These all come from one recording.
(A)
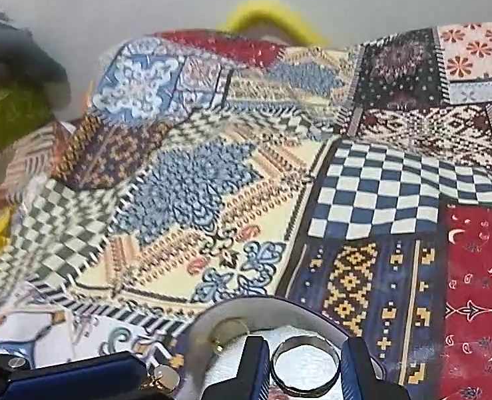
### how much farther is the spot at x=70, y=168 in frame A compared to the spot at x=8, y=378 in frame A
0.414 m

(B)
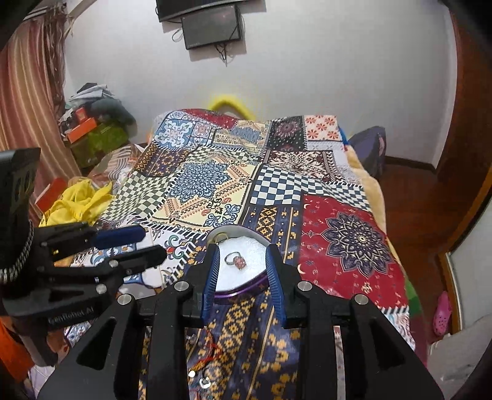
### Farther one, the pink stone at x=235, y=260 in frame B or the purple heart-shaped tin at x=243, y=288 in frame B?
the pink stone

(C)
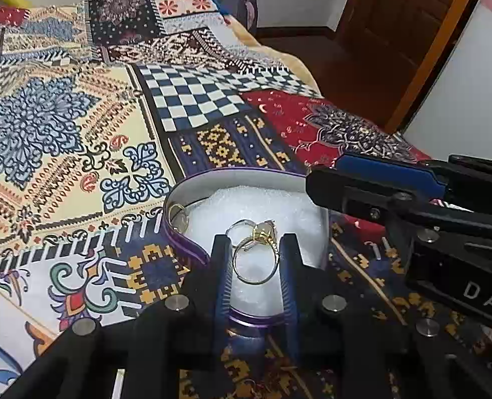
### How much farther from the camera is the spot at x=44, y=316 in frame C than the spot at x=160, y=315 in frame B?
0.086 m

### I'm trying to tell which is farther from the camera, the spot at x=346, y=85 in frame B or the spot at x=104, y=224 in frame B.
the spot at x=346, y=85 in frame B

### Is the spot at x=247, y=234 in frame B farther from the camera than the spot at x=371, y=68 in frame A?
no

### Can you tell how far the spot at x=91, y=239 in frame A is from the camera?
0.348 m

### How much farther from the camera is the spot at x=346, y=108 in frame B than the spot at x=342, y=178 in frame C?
0.987 m

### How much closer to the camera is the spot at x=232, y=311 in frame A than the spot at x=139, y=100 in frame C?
0.051 m

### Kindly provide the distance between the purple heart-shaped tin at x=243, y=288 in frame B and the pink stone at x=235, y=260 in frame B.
0.040 m

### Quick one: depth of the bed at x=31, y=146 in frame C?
0.201 m

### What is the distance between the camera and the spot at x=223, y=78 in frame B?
1.144 m

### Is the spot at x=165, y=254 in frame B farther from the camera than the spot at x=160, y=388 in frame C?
yes

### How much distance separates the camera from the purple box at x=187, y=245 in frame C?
0.163 m

